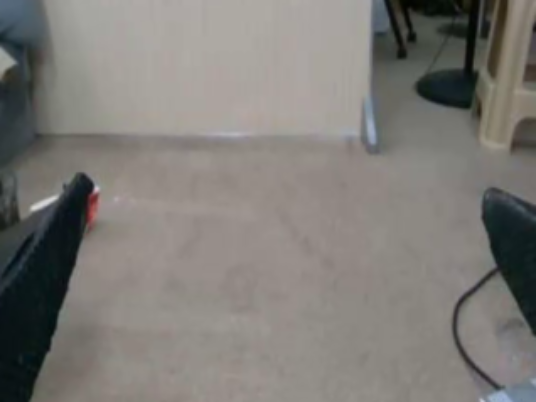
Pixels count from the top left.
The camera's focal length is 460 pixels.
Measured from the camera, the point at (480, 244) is 102.9 cm away.
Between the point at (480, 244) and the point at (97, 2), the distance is 127.0 cm.
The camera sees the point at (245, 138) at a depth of 158.8 cm.
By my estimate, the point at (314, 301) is 89.3 cm from the camera.
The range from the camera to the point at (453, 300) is 87.8 cm.
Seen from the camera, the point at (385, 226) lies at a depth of 110.4 cm.
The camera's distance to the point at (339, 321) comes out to 84.4 cm.
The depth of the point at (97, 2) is 151.9 cm.
